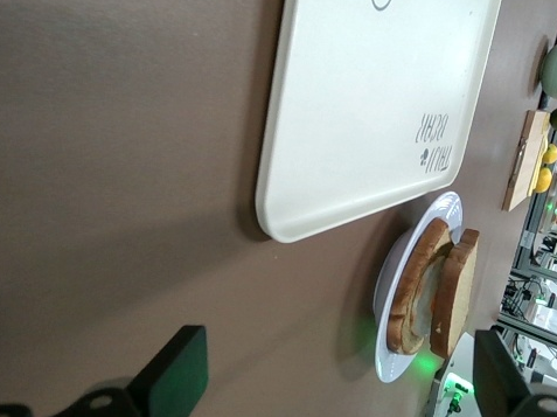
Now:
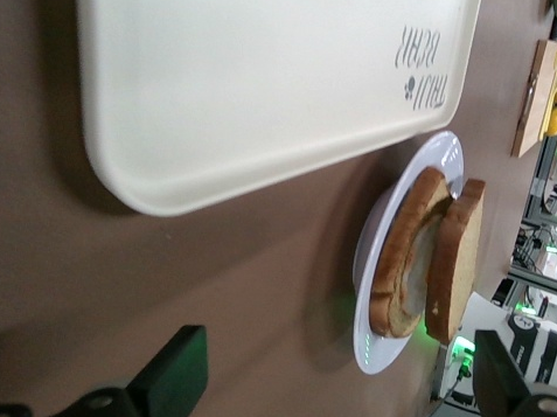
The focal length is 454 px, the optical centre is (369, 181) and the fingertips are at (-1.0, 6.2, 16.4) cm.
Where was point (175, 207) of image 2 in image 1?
[290, 237]
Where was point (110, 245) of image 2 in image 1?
[250, 259]
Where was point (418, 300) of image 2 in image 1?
[424, 324]
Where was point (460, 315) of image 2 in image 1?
[456, 341]
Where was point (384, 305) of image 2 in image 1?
[398, 325]
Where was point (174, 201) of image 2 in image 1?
[290, 233]
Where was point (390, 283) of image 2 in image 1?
[403, 307]
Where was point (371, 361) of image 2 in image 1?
[385, 371]
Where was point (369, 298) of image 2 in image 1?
[388, 318]
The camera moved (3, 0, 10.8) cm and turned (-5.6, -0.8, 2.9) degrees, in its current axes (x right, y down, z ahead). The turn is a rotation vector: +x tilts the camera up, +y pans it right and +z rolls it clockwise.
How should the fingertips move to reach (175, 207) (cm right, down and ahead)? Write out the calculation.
Match in image 1: (290, 237)
Lens distortion: small
Corrected for the turn = (290, 237) rotated by (5.6, 0.8, -2.9) degrees = (299, 196)
Disparity in x = 299 - 175 = 124 px
Pixels from centre = 299 - 369 = -70 px
Depth = (focal length * move right - pixels from centre * move ahead) / disparity = (454 * 3 - (-70) * 10.8) / 124 = (1362 - (-756)) / 124 = 2118 / 124 = 17.1 cm
Right of the camera = (x - centre x) * depth / focal length = (175 - 369) * 17.1 / 454 = -7.3 cm
Down from the camera = (y - centre y) * depth / focal length = (207 - 181) * 17.1 / 454 = 1.0 cm
From the fingertips = (right, down, depth) - fingertips = (-7.3, 1.0, 17.1) - (-1.0, 6.2, 16.4) = (-6.3, -5.2, 0.7) cm
Between the fingers? no
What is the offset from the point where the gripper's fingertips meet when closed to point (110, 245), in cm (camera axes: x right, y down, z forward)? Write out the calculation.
Match in image 1: (250, 259)
Lens distortion: small
Corrected for the turn = (250, 259) rotated by (5.6, 0.8, -2.9) degrees = (261, 219)
Disparity in x = 261 - 110 = 151 px
Pixels from centre = 261 - 369 = -108 px
Depth = (focal length * move right - pixels from centre * move ahead) / disparity = (454 * 3 - (-108) * 10.8) / 151 = (1362 - (-1166.4)) / 151 = 2528.4 / 151 = 16.7 cm
Right of the camera = (x - centre x) * depth / focal length = (110 - 369) * 16.7 / 454 = -9.5 cm
Down from the camera = (y - centre y) * depth / focal length = (245 - 181) * 16.7 / 454 = 2.4 cm
From the fingertips = (right, down, depth) - fingertips = (-9.5, 2.4, 16.7) - (-1.0, 6.2, 16.4) = (-8.5, -3.8, 0.3) cm
Between the fingers? no
